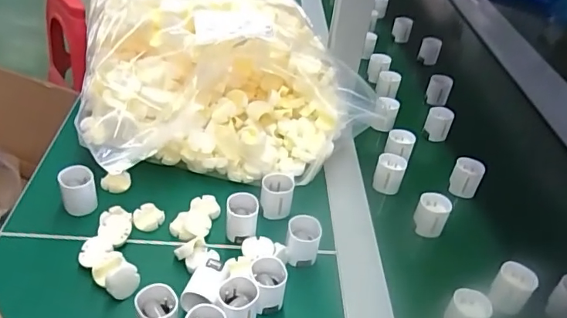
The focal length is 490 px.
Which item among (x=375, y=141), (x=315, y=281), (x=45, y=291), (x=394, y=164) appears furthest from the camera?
(x=375, y=141)

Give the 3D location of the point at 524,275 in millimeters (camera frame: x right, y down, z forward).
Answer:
(214, 103, 437)

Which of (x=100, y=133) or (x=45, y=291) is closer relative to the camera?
(x=45, y=291)

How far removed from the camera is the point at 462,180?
550 mm

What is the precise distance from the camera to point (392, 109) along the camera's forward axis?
2.054 ft

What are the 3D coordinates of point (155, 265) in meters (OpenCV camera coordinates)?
(-0.108, 0.090, 0.415)

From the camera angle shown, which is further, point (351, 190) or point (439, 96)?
point (439, 96)

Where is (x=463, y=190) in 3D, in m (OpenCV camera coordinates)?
(0.200, 0.035, 0.549)

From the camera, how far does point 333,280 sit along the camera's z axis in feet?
1.42

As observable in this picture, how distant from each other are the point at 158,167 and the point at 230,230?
0.12 meters

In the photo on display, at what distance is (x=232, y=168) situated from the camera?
502 mm

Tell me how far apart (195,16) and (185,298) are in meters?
0.28

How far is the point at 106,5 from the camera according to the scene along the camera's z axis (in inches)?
21.08

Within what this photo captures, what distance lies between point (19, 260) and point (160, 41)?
243 millimetres

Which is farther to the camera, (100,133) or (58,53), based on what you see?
(58,53)

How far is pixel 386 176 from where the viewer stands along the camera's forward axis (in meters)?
0.53

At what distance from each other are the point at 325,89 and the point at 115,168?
247 millimetres

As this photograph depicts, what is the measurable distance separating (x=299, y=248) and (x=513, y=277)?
19.4 centimetres

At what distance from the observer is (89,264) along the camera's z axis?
40.0 centimetres

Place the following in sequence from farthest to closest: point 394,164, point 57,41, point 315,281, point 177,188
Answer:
point 57,41
point 394,164
point 177,188
point 315,281

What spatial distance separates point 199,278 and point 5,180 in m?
0.73

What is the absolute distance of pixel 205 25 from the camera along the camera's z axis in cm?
49.6

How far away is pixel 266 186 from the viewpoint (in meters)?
0.47
